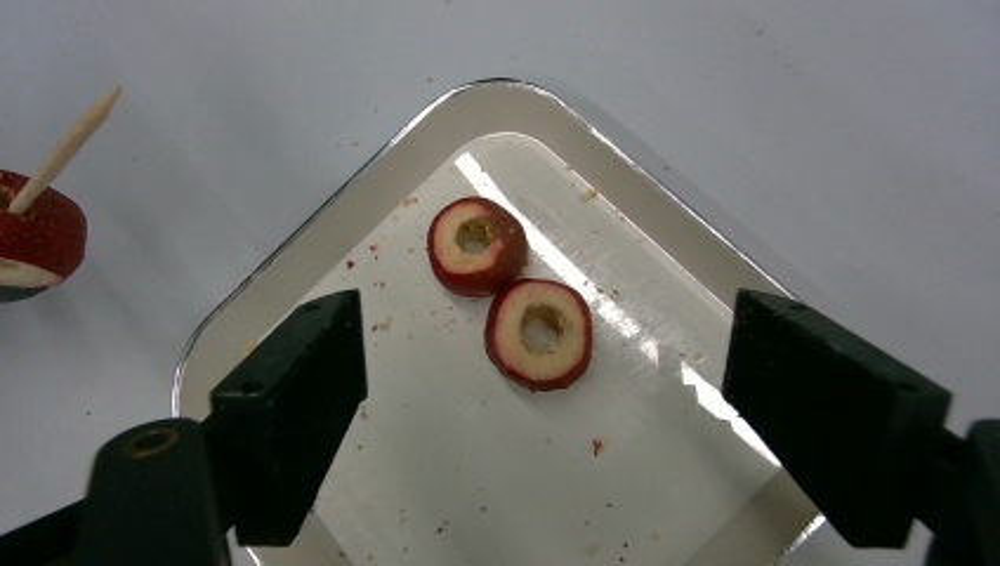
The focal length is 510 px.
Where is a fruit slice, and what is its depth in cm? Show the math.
Pixel: (538, 340)
Endpoints: (537, 279), (537, 390)
Apparent span = 390 - 279 = 111 px
Physical span: about 2.9 cm
Depth = focal length * physical span / apparent span = 510 * 2.9 / 111 = 13.3 cm
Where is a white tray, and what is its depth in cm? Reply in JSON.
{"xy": [472, 479], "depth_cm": 14.7}
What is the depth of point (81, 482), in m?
0.17
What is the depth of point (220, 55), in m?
0.20
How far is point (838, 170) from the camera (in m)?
0.15
